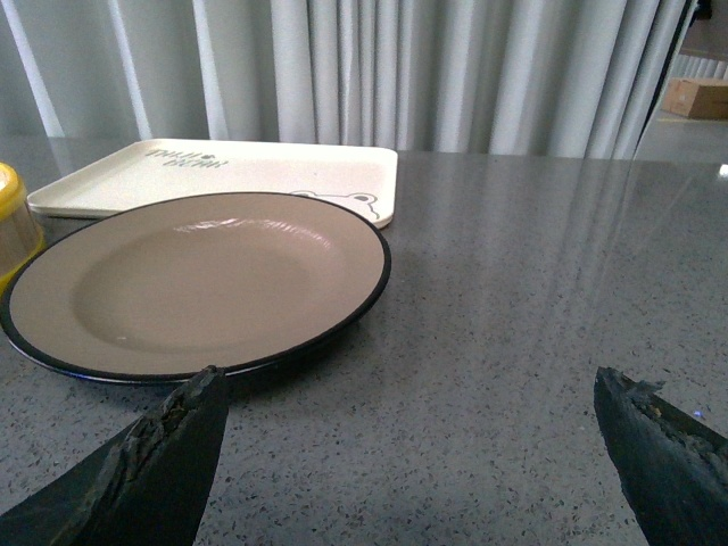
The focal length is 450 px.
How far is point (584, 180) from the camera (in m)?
0.612
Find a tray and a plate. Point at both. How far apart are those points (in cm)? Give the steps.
Tray: at (160, 170), depth ~ 60.4 cm
Plate: at (236, 283), depth ~ 32.0 cm
Gap across the image ~ 23.5 cm
Depth gap = 60.4 - 32.0 = 28.4 cm
Total distance = sqrt(gap across the image**2 + depth gap**2) = sqrt(23.5**2 + 28.4**2) = 36.9 cm
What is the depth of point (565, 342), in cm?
30.0
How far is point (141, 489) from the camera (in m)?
0.068
